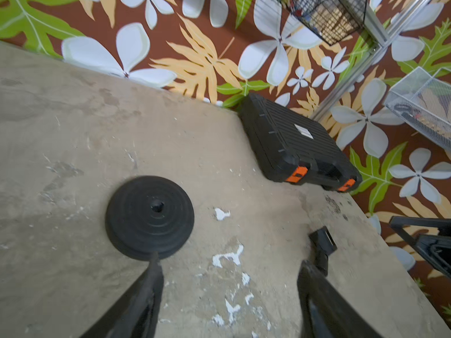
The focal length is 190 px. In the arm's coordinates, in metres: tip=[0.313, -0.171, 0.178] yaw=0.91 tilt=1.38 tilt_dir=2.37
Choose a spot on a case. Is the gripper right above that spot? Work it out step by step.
Case: at (299, 155)
Where the gripper would land: below the image
Error right in the image: about 0.221 m
Error up in the image: about 0.319 m
Image right, in the arm's axes = (cos(yaw), sin(yaw)) = (cos(0.91), sin(0.91)) = (0.614, 0.790)
Image up, in the arm's axes = (-sin(yaw), cos(yaw)) = (-0.790, 0.614)
Move = error right * image right + error up * image up = 0.221 * (0.614, 0.790) + 0.319 * (-0.790, 0.614) = (-0.116, 0.370) m
Goal = tip + move = (0.313, -0.171) + (-0.116, 0.370) = (0.197, 0.199) m
Length of the move = sqrt((-0.116)^2 + 0.370^2) = 0.388 m
Lined up (within 0.02 m)? 0.388 >= 0.02, so no
